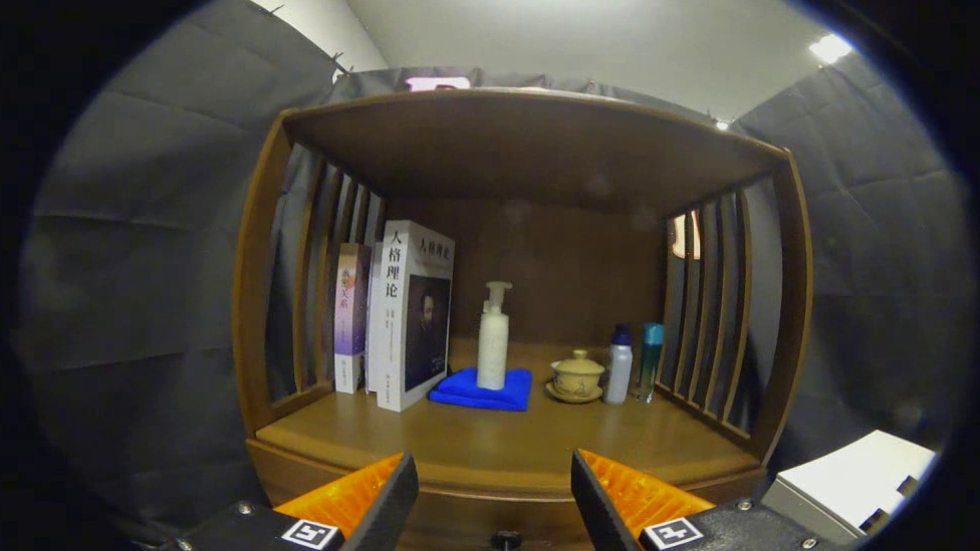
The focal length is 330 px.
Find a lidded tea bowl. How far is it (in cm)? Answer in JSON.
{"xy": [577, 376], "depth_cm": 45.9}
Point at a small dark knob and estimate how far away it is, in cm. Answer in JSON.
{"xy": [504, 543], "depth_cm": 23.5}
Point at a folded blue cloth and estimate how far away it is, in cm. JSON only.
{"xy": [479, 397], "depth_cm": 44.2}
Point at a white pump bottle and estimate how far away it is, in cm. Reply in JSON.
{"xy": [493, 339], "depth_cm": 48.2}
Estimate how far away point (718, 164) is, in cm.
27.5
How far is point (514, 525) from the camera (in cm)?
23.6
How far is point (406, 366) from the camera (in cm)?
40.4
